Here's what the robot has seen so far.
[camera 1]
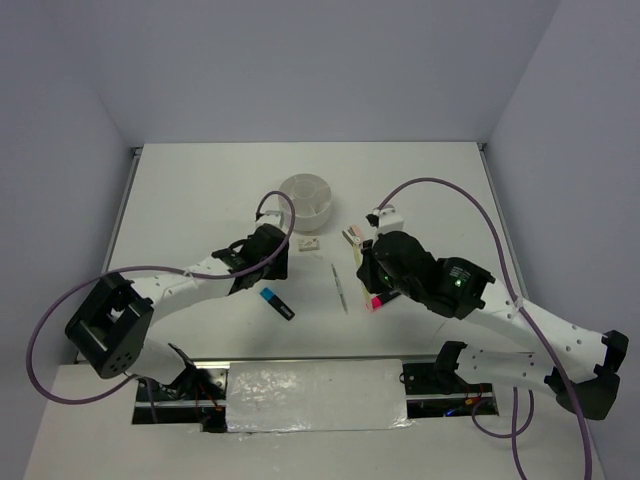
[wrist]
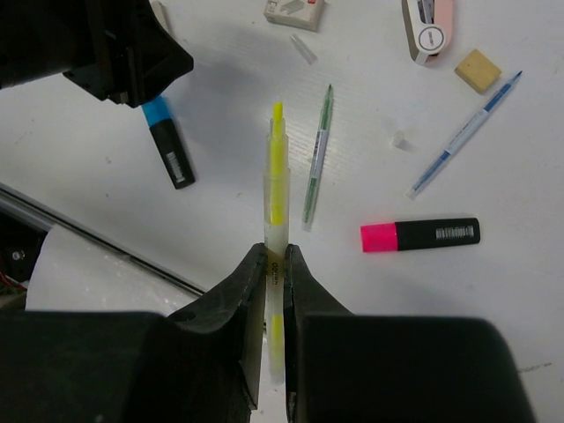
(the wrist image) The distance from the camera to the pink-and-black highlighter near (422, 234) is 31.3 centimeters.
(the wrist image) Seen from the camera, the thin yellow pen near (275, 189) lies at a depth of 12.8 centimeters.
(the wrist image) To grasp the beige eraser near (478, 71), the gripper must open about 3.3 centimeters.
